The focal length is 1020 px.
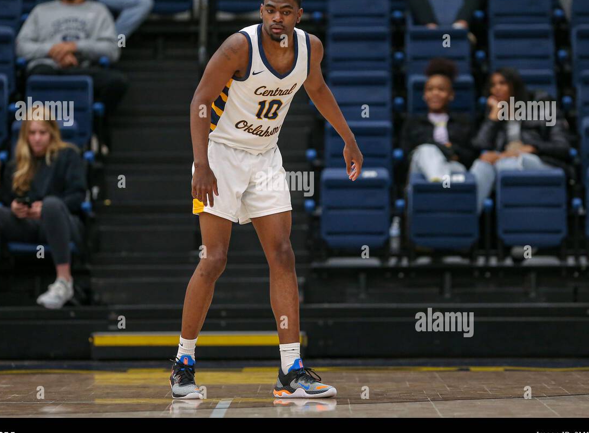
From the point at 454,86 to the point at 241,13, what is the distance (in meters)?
2.60

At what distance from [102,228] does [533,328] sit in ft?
10.7

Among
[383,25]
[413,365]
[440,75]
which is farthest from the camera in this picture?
[383,25]

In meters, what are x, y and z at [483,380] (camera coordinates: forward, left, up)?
(5.35, -0.99, -0.86)

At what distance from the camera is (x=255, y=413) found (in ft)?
12.6

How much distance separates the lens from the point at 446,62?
7.77 meters

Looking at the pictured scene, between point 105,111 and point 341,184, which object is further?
point 105,111

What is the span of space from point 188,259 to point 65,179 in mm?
1075

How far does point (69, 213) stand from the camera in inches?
274

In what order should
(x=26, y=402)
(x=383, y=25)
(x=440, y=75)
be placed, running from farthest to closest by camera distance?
(x=383, y=25) → (x=440, y=75) → (x=26, y=402)

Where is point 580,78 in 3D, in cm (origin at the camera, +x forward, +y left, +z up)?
(812, -229, 110)

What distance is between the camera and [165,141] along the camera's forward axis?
27.9 ft

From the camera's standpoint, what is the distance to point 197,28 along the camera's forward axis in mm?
9655

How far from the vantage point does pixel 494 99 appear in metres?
7.69

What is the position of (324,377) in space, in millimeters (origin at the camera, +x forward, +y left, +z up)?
(5584, -165, -884)

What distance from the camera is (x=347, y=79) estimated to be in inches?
324

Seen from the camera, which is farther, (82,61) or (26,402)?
(82,61)

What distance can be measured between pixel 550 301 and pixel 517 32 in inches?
109

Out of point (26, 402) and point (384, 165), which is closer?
point (26, 402)

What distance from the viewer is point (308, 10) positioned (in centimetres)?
958

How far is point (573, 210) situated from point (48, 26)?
180 inches

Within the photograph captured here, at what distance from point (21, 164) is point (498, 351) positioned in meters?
3.52

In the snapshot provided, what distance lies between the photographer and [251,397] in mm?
4510
